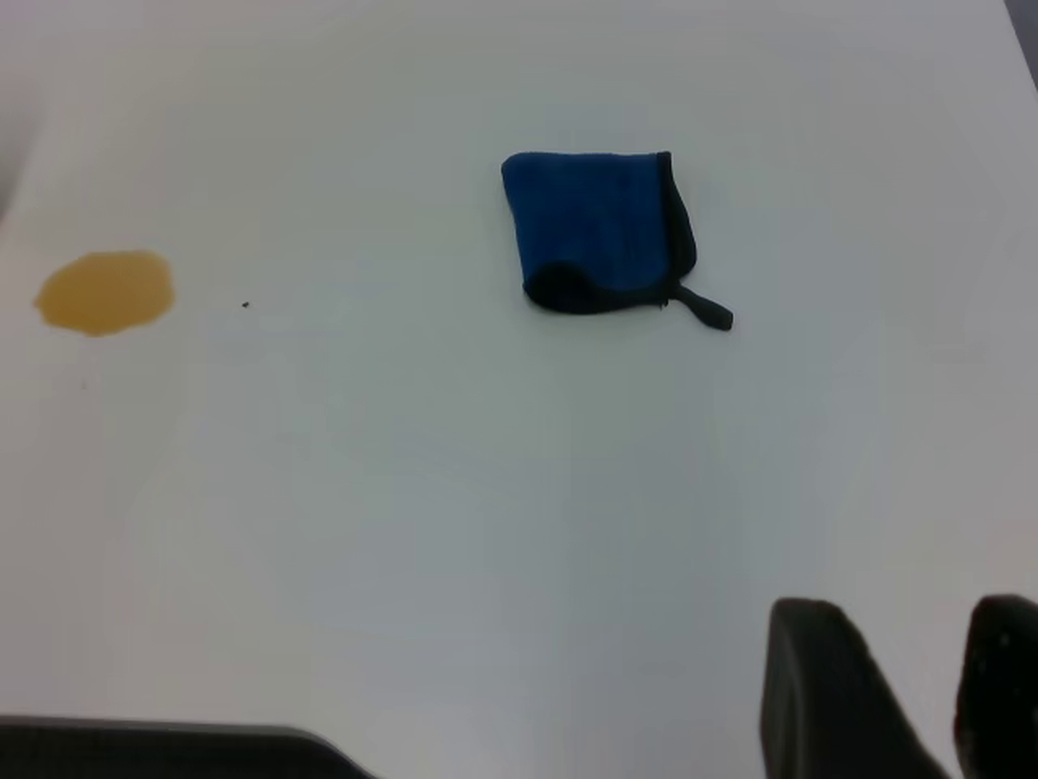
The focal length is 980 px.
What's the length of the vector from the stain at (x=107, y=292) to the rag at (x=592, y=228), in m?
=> Roughly 0.295 meters in a straight line.
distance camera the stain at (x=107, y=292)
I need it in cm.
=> 59.7 centimeters from the camera.
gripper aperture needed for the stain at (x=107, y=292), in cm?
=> Best guess: 7.9 centimeters.
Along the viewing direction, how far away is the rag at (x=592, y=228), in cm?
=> The camera is 60.5 centimeters from the rag at (x=592, y=228).
